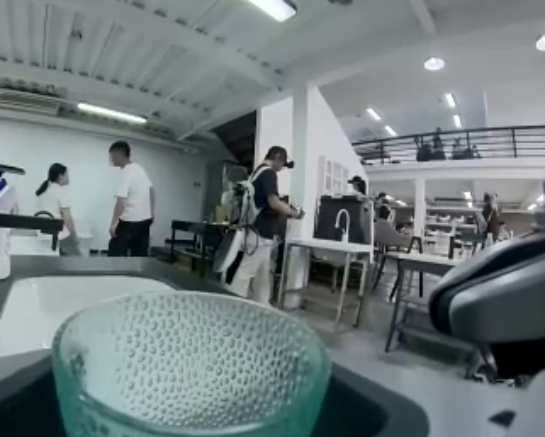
**please estimate depth for the point at column 406, row 182
In meters, please.**
7.59 metres

**please estimate depth for the point at column 294, row 293
In meters, please.**
2.73 metres

**please estimate depth for the point at column 29, row 90
In meters, please.**
2.76 metres

**please estimate depth for the point at column 29, row 281
In meters, please.**
0.32 metres

**please estimate depth for the point at column 94, row 2
In meters, please.**
1.56 metres

**please estimate depth for the point at column 53, row 56
In meters, please.**
2.27 metres

**Distance between the point at column 294, row 293 and the point at column 29, row 281 please
In meters, please.**
2.59 metres

